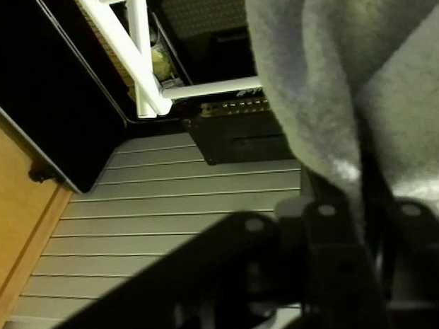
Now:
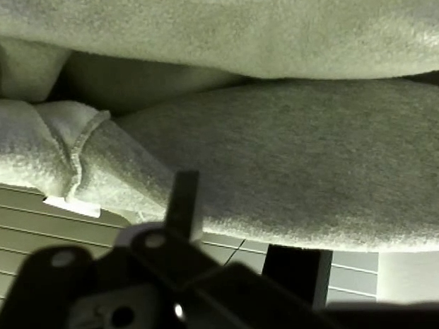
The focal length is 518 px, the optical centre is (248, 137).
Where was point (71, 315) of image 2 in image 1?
on the gripper
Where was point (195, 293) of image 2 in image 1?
on the gripper
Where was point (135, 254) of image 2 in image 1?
on the gripper
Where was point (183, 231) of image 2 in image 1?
on the gripper
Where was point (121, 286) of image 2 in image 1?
on the gripper
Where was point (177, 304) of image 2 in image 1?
on the gripper
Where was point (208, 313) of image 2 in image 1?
on the gripper
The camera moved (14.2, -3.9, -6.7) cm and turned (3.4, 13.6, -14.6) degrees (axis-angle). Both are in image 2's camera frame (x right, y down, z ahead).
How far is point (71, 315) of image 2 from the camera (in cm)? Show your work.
Same point in image 1: it moves with the camera, so can't triangulate
Depth ≈ 9.5 cm
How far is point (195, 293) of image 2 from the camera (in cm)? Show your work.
Same point in image 1: it moves with the camera, so can't triangulate
Depth ≈ 9.1 cm
